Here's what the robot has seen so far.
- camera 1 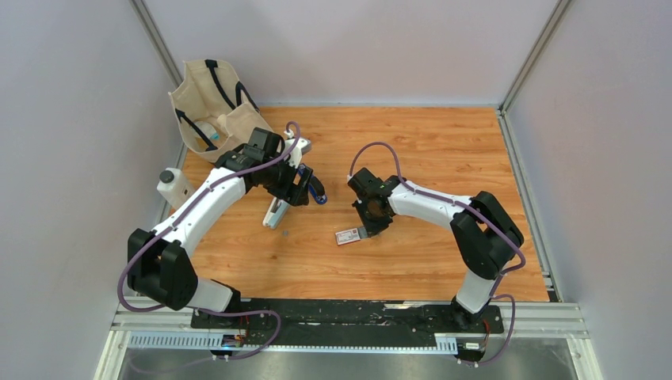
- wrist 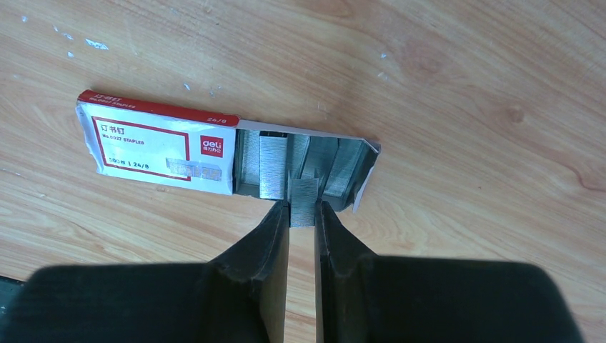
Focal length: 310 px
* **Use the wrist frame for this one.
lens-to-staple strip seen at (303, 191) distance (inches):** 5.4
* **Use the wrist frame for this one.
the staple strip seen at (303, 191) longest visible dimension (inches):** 0.9
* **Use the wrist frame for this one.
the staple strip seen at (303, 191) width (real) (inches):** 0.5
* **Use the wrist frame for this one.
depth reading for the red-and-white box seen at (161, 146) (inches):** 5.4
